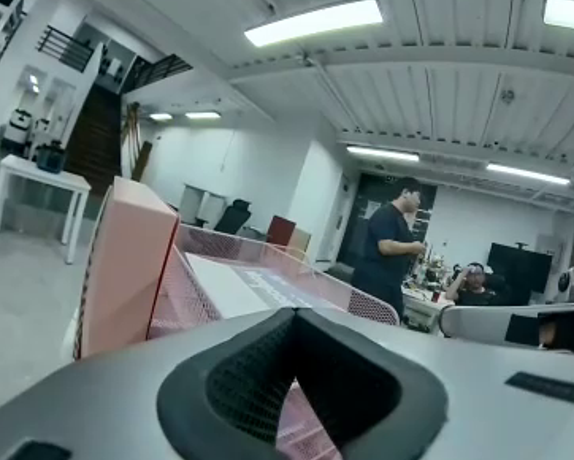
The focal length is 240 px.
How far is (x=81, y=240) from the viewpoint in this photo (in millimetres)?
2596

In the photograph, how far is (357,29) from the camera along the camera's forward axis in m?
1.640

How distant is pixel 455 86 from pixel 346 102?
1529 millimetres

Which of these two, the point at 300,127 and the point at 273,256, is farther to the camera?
the point at 300,127

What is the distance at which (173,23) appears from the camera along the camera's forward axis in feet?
6.897

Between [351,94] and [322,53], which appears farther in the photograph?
[351,94]

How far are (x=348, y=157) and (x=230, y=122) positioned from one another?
2.496 m

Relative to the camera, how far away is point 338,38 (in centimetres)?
184.2

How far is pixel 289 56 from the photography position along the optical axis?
2.355 m

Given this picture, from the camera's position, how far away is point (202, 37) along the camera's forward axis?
92.27 inches

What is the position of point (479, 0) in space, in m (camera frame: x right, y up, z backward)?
(1.342, 1.513, -0.893)

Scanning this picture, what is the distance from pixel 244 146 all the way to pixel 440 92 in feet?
10.863

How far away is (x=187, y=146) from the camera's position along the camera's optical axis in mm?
5034

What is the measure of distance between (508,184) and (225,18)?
5.271 metres

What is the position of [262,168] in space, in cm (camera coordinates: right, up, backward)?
(-42.7, 104.2, -399.2)

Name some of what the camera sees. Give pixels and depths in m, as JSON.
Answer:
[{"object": "organizer", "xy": [126, 262], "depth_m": 0.194}]

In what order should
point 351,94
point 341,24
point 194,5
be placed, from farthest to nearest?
point 351,94 > point 194,5 > point 341,24

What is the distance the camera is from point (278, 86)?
10.356 ft
